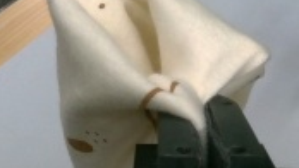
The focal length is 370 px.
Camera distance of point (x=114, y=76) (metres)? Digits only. 0.104
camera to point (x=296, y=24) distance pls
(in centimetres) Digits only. 51.3
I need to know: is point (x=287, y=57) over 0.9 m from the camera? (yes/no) No
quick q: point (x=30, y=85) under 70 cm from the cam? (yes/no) Yes
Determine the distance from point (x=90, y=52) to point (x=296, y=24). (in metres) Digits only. 0.466
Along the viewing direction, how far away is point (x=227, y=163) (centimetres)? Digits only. 7.6
